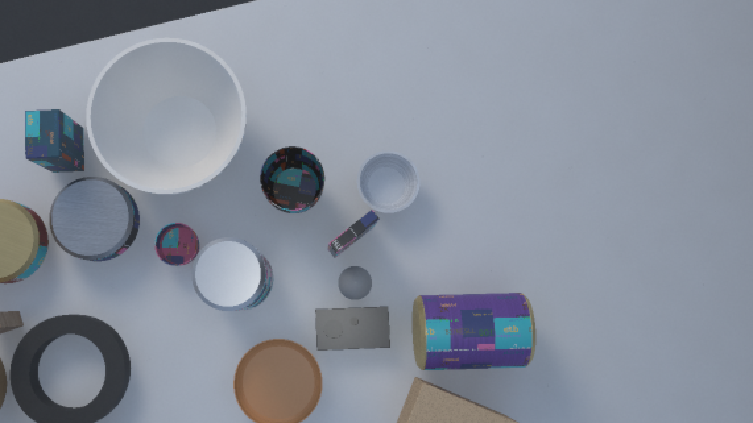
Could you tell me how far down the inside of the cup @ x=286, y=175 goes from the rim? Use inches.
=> 3 inches
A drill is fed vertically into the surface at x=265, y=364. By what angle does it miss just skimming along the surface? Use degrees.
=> 90 degrees
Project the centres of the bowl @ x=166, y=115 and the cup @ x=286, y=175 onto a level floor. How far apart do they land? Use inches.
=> 5 inches
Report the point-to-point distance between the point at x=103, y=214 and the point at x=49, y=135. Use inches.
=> 4 inches
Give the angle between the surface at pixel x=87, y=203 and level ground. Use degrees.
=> 0 degrees
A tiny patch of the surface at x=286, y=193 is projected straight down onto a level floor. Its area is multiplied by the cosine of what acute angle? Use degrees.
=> 0 degrees
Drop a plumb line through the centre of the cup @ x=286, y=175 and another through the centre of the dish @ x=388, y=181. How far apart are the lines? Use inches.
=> 4 inches
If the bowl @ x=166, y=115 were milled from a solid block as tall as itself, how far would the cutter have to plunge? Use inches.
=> 3 inches
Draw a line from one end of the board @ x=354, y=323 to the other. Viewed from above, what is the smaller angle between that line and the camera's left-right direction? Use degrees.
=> 3 degrees
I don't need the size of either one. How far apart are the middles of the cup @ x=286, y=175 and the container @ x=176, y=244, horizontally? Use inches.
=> 5 inches
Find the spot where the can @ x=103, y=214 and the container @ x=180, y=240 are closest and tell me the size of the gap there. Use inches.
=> 1 inch
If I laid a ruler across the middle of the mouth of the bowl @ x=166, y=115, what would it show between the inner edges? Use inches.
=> 6 inches
